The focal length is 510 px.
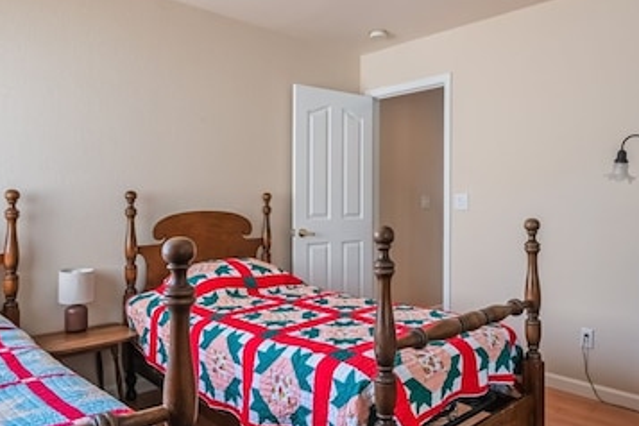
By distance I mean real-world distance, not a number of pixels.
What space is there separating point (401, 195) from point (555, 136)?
230cm

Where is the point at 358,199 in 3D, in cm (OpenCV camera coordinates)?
(35, -12, 423)

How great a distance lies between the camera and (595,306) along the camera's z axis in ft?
9.77

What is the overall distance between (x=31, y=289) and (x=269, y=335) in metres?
1.53

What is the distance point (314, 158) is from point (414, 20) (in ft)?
4.14

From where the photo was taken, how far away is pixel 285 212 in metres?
3.99

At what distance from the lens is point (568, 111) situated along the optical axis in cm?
306

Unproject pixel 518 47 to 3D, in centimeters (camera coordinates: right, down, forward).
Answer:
(136, -113, 331)

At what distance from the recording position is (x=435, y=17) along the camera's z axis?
3.45m

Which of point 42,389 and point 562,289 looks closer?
point 42,389

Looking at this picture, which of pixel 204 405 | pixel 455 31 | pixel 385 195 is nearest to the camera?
pixel 204 405

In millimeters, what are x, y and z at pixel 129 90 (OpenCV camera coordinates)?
(-1158, -765, 3207)

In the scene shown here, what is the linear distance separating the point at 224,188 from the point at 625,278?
264 cm

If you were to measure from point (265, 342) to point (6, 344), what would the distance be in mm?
1015

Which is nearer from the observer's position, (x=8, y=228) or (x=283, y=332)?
(x=283, y=332)

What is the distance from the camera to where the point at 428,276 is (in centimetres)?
541

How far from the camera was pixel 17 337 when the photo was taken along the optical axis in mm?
2300

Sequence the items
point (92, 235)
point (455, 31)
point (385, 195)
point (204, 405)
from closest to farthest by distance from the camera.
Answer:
point (204, 405), point (92, 235), point (455, 31), point (385, 195)

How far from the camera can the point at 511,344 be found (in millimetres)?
2231

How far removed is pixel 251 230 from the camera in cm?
378

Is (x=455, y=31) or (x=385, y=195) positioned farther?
(x=385, y=195)

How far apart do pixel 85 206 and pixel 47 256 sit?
34 centimetres

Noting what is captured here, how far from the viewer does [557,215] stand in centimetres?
313
